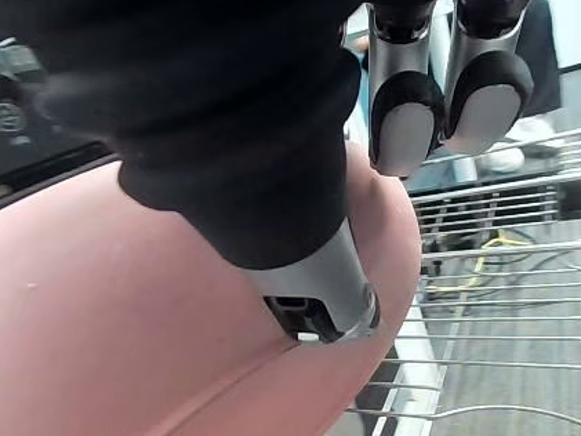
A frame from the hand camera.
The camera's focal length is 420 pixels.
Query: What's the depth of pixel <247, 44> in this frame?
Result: 4.9 cm
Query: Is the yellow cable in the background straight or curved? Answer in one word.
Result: Curved
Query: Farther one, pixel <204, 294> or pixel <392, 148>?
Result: Pixel <392, 148>
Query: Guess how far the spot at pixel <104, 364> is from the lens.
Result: 9.2 cm
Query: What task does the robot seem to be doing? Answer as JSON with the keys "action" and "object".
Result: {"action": "holding or touching", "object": "large smooth pink item"}
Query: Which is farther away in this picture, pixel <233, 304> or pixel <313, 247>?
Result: Pixel <233, 304>
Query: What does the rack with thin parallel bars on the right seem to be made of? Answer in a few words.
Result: Metal wire
